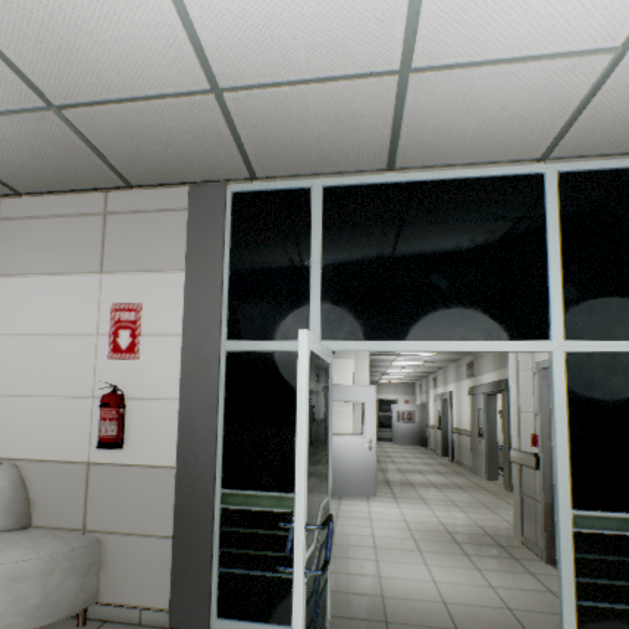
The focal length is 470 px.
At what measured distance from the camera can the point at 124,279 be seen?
3635 mm

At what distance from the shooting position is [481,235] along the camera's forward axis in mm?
3510

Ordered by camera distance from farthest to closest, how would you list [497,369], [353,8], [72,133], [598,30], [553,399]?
1. [497,369]
2. [553,399]
3. [72,133]
4. [598,30]
5. [353,8]

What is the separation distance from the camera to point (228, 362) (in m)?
3.46

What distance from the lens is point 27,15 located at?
2.13 meters

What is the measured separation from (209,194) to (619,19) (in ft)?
8.38

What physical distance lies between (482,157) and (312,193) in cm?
118

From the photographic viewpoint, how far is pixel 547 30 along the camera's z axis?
2.39m

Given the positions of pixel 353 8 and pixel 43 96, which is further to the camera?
pixel 43 96

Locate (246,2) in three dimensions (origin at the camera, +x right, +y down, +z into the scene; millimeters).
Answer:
(-311, -1328, 2143)

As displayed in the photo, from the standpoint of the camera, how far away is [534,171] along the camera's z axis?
3.55 meters

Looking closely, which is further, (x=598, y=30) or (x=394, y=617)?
(x=394, y=617)

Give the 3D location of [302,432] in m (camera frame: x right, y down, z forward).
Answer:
(-0.07, 0.62, 2.38)

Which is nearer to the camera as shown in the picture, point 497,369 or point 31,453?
point 31,453

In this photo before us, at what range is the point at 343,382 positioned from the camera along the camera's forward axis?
922cm

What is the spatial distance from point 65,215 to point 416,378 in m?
21.0

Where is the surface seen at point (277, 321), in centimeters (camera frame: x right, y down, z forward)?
(-30, 7, 350)

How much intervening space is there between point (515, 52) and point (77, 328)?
3.33m

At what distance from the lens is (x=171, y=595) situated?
121 inches

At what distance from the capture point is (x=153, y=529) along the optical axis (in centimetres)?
321

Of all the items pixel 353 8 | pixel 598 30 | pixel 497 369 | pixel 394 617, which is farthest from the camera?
pixel 497 369

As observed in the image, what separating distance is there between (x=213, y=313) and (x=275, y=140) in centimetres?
127

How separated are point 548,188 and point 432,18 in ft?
5.56
